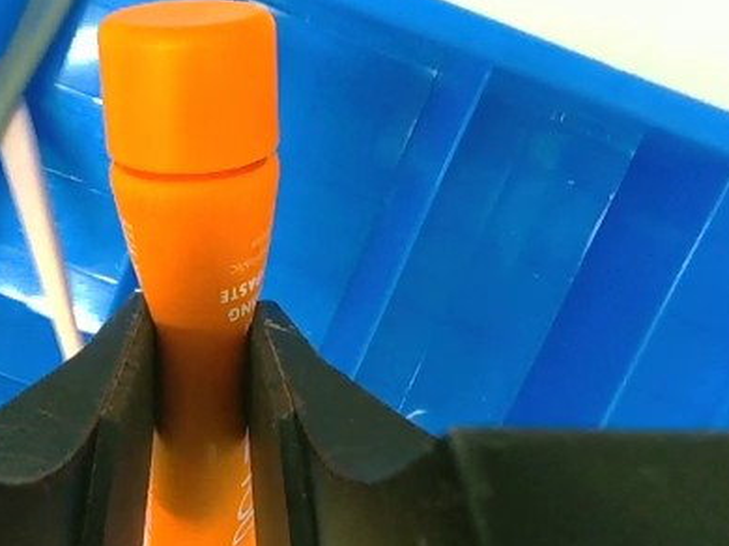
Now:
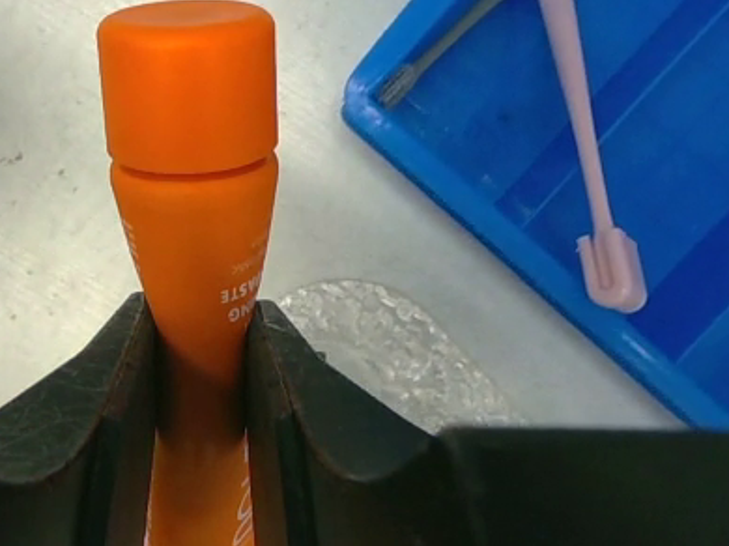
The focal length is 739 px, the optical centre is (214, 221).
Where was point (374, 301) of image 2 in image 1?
hidden
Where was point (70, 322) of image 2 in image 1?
out of view
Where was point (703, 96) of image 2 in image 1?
hidden
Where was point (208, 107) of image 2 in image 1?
moved
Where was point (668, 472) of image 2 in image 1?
on the gripper
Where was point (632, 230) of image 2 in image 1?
hidden
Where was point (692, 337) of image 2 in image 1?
hidden
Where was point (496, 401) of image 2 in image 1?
out of view
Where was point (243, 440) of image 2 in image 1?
moved
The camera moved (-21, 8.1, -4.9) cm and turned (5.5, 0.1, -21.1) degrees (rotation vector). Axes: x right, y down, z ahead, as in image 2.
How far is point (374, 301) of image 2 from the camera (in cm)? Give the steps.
Match in image 1: hidden, so can't triangulate
Depth by eye ≈ 36.3 cm
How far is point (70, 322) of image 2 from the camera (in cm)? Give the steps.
Match in image 1: out of view, so can't triangulate
Depth by eye ≈ 38.1 cm
